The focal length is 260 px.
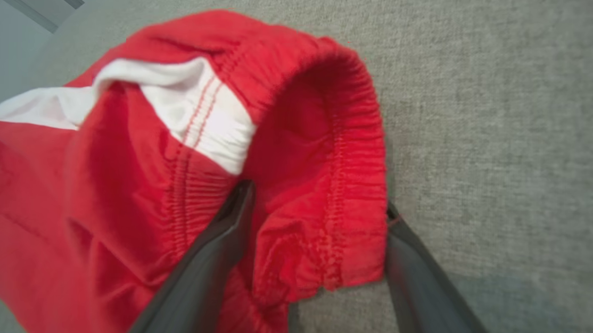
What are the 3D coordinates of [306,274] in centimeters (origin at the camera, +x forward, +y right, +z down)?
(8.6, 0.4, 3.6)

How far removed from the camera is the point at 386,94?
98 mm

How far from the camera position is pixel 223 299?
0.079 meters

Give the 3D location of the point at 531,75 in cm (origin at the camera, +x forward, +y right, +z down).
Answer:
(8.1, 7.6, -2.9)

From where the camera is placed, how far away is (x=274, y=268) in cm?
8.6

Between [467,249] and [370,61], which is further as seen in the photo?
[370,61]

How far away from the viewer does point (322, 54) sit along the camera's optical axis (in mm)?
78

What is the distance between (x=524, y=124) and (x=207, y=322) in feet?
0.351

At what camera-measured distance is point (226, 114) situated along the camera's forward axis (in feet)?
0.259

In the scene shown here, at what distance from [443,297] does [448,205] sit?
30mm

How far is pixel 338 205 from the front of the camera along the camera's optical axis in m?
0.087

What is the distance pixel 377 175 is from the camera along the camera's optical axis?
84mm

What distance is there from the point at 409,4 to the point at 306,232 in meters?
0.103

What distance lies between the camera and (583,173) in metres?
0.069

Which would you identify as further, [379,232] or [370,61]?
[370,61]

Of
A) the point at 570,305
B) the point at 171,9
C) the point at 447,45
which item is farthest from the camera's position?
the point at 171,9

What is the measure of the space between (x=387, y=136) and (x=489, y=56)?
4.4 cm

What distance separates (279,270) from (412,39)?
0.100 metres

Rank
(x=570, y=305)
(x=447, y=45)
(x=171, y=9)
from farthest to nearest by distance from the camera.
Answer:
(x=171, y=9) → (x=447, y=45) → (x=570, y=305)

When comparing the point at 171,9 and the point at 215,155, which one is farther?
the point at 171,9

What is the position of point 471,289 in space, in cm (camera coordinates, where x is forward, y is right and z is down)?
(7.2, 4.9, 3.4)

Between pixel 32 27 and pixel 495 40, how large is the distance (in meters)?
0.968

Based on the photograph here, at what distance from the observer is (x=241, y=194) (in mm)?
91
